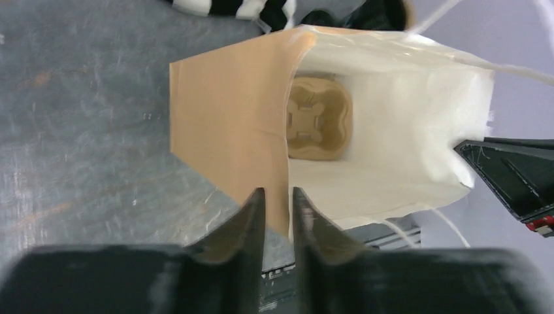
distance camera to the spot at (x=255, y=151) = 16.6 centimeters
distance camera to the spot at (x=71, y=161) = 38.0 centimeters
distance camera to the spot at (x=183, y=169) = 46.5 centimeters
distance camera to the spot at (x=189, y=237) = 47.0 centimeters
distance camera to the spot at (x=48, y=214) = 36.6 centimeters
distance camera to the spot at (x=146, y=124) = 43.4 centimeters
